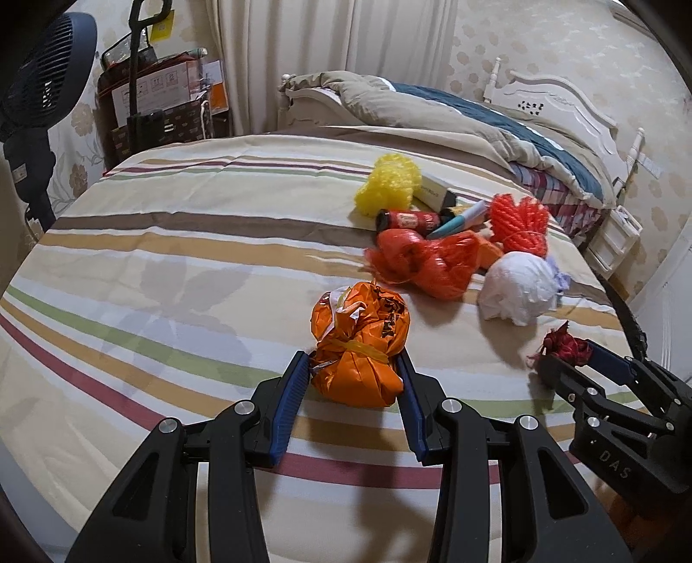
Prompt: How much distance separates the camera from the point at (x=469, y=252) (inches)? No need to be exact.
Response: 6

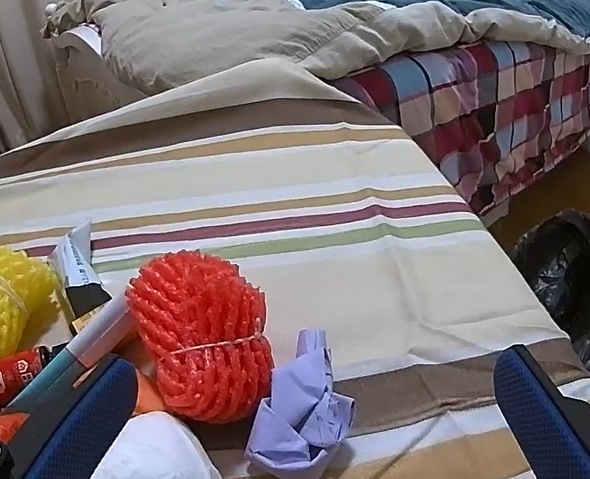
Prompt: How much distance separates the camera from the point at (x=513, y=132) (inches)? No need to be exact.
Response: 32

